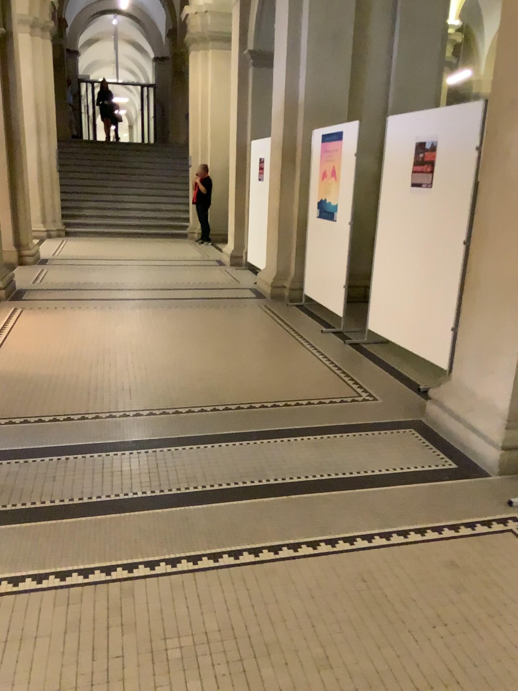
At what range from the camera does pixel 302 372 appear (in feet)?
14.2

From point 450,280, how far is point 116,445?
8.22ft

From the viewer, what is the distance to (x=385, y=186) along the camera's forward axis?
4793 mm

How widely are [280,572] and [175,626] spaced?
447mm

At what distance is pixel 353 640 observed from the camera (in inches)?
72.7

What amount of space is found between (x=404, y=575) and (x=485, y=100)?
2.47 meters

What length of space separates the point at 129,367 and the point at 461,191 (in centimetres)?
267

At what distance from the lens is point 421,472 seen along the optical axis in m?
2.93

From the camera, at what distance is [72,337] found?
16.3 ft

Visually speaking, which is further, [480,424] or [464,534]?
[480,424]

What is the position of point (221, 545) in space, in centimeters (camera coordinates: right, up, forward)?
(-15, -82, 227)

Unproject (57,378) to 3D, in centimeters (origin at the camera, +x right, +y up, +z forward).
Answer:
(-142, -28, 404)

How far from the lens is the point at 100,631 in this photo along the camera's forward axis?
1.84 meters

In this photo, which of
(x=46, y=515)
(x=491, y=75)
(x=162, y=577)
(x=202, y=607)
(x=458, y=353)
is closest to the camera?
(x=202, y=607)

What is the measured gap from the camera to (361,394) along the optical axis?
3908mm

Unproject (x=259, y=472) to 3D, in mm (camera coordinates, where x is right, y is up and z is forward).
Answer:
(5, -679, 2891)

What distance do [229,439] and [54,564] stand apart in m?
1.30

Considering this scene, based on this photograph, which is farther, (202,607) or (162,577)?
(162,577)

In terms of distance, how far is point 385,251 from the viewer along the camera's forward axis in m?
4.87

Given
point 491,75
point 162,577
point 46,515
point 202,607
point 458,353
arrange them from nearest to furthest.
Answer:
point 202,607 < point 162,577 < point 46,515 < point 491,75 < point 458,353

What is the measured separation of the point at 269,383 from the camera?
4078mm

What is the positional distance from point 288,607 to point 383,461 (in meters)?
1.23
